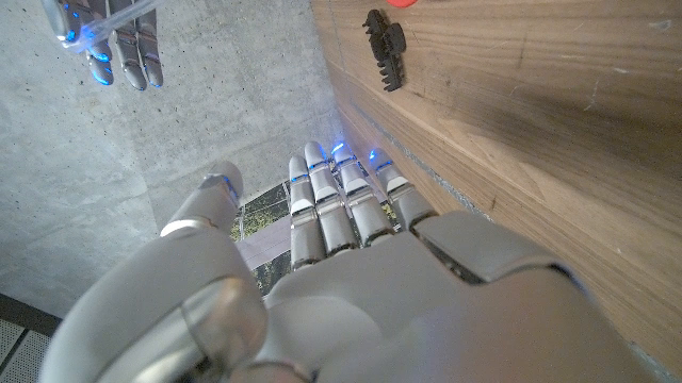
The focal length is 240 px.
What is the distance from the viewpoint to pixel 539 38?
0.579ft

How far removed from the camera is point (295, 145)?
3.285ft

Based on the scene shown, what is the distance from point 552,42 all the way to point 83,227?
138.1 centimetres

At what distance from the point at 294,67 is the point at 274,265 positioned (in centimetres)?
62.8

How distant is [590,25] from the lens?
0.147 meters

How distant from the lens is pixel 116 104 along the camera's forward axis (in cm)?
75.8

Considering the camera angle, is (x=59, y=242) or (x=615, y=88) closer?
(x=615, y=88)

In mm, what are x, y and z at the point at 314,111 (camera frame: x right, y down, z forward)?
(-83, -314, 948)

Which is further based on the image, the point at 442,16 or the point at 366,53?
the point at 366,53

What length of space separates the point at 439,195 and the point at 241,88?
29.41 inches

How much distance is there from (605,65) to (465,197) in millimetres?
211

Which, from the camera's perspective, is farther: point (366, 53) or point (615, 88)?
point (366, 53)

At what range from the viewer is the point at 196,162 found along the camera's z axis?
0.923 meters

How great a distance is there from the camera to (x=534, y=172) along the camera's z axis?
0.222 m

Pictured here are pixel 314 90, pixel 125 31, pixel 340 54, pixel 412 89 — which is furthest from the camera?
pixel 314 90

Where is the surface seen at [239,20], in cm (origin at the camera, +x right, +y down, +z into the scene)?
(-30.0, -50.4, 74.1)

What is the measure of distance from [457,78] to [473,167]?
0.334 feet

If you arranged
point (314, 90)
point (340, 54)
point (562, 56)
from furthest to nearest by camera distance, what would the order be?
point (314, 90)
point (340, 54)
point (562, 56)

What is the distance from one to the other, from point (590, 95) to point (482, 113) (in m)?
0.098

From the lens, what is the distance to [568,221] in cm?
20.8

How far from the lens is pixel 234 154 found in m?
0.949

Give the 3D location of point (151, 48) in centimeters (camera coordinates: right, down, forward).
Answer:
(-20.5, -15.3, 26.6)

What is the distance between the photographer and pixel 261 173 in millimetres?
1027
